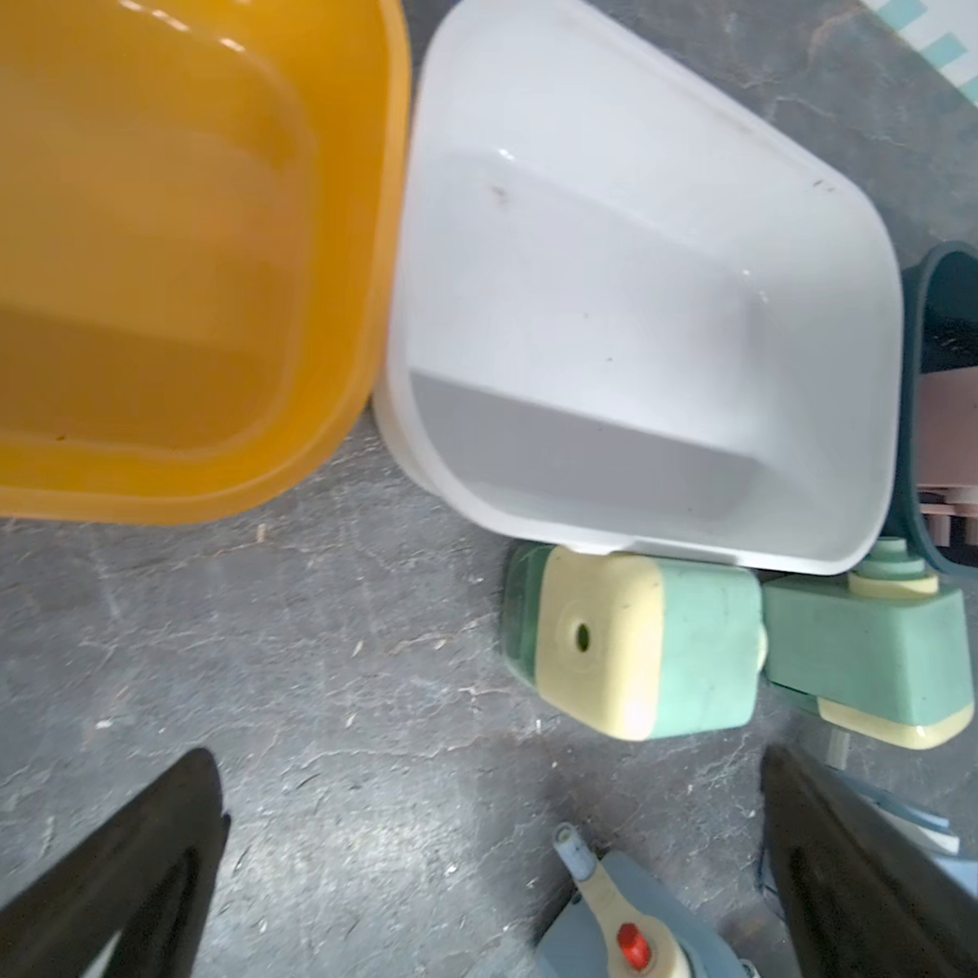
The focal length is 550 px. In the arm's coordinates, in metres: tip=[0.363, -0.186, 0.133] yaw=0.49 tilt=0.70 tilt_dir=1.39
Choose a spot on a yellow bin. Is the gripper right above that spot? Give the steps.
Yellow bin: pixel (46, 218)
Spot straight below the gripper: (333, 641)
Error right in the image: about -0.087 m
Error up in the image: about 0.126 m
Image right, in the arm's axes = (cos(yaw), sin(yaw)) = (cos(0.49), sin(0.49)) = (0.882, 0.471)
Image up, in the arm's axes = (-sin(yaw), cos(yaw)) = (-0.471, 0.882)
Move = error right * image right + error up * image up = -0.087 * (0.882, 0.471) + 0.126 * (-0.471, 0.882) = (-0.136, 0.070) m
Goal = tip + move = (0.363, -0.186) + (-0.136, 0.070) = (0.227, -0.116) m
Distance to move = sqrt((-0.136)^2 + 0.070^2) = 0.153 m
Lined up (within 0.02 m)? 0.153 >= 0.02, so no
